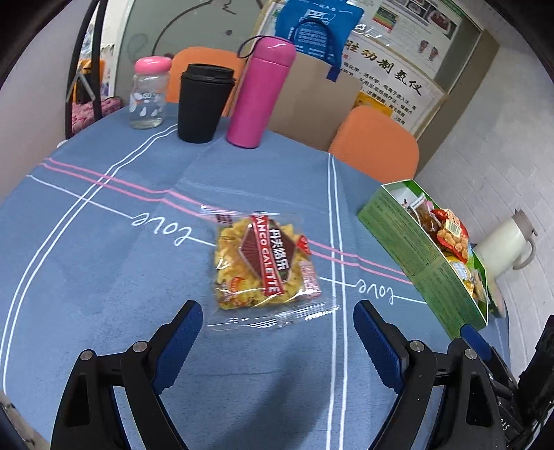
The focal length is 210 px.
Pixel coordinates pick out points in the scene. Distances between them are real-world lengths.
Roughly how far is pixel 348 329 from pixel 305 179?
24.0 cm

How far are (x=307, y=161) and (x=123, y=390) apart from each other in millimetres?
419

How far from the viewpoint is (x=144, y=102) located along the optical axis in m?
0.255

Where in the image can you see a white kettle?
[505,245]

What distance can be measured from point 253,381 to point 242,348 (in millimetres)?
28

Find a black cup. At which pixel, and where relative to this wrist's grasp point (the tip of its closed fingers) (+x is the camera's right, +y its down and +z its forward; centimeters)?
(204, 103), offset (-11.3, -24.9, 13.2)

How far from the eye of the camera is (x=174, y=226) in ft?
0.629

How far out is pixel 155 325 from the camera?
0.434ft

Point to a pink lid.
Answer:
[153,65]

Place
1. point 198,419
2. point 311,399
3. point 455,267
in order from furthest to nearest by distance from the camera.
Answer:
point 455,267 > point 311,399 > point 198,419

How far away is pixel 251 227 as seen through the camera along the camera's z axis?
7.30 inches

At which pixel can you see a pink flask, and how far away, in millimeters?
(259, 93), 277 millimeters

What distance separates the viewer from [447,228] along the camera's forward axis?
24.8 centimetres

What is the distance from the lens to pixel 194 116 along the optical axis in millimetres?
276

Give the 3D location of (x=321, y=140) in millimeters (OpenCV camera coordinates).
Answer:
(173, -406, 763)

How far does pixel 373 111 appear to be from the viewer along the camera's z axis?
59.0 cm

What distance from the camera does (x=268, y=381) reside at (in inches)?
5.38

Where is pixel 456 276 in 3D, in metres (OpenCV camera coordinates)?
(0.234, 0.044, 0.207)

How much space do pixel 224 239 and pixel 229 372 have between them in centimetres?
10.6

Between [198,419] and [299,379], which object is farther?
[299,379]

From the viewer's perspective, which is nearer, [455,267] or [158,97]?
[455,267]
